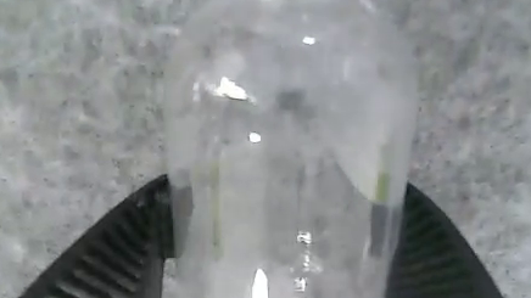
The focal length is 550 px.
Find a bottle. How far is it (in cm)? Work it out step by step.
Position in the image: (290, 99)
Edges: (167, 138), (412, 138)
Size in pixels = 412 - 167 = 245 px
Actual size ≈ 5.4 cm
Distance = focal length × actual size / size in pixels = 550 × 5.4 / 245 = 12.1 cm
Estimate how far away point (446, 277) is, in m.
0.10
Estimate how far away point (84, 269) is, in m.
0.10
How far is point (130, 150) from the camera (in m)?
0.13
